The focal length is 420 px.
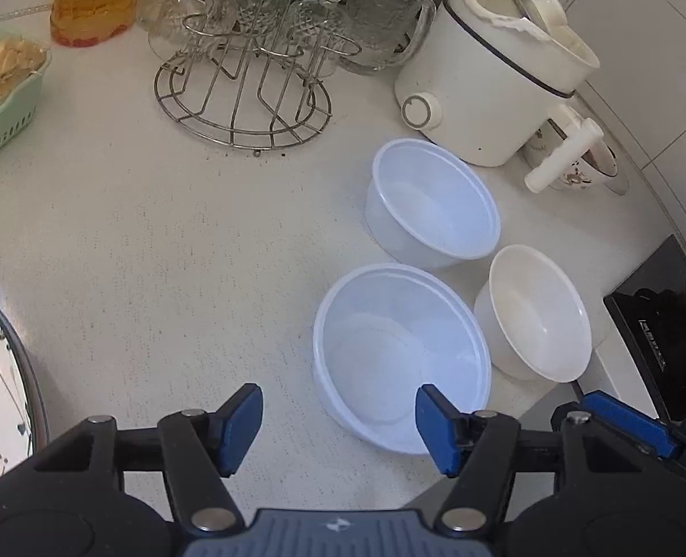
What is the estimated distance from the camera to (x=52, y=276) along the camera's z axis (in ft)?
0.73

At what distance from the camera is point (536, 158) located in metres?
0.49

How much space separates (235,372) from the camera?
9.57 inches

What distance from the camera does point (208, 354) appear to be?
0.24 metres

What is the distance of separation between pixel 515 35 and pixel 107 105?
0.36 m

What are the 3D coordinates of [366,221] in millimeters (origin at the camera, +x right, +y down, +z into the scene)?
(19, -46, 343)

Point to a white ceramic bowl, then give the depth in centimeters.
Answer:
(536, 313), 36.1 centimeters

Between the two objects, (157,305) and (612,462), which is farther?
(157,305)

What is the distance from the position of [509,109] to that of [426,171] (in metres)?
0.11

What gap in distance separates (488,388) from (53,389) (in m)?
0.26

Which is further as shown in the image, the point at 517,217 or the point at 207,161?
the point at 517,217

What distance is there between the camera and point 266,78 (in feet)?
1.27

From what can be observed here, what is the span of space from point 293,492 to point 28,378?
154mm

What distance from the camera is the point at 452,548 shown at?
51 millimetres

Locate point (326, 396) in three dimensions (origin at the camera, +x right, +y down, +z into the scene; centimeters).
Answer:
(-0.8, 6.2, 21.8)

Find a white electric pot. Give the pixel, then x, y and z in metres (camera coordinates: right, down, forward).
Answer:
(487, 81), at (0.137, -0.188, 0.356)

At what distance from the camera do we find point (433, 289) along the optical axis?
0.28 m

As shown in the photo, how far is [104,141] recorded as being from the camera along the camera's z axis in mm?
285
